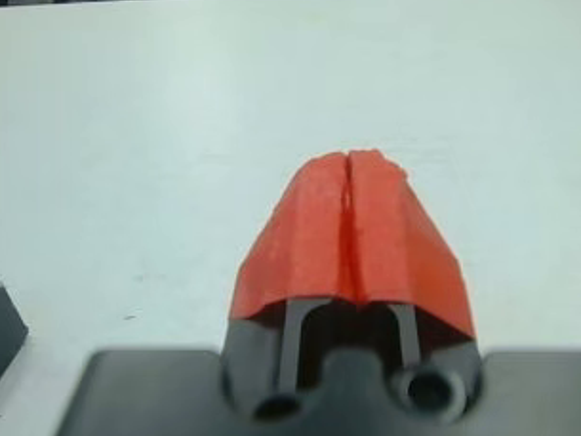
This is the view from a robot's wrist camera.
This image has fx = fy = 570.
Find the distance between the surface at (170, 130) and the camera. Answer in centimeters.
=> About 36.4cm
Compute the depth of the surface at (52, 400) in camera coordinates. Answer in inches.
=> About 7.4in
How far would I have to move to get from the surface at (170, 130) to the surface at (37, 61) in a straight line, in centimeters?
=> About 23.0cm
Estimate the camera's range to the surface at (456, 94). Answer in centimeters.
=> About 36.8cm
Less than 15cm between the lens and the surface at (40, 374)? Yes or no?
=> No
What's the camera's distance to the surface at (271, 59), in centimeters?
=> About 46.8cm
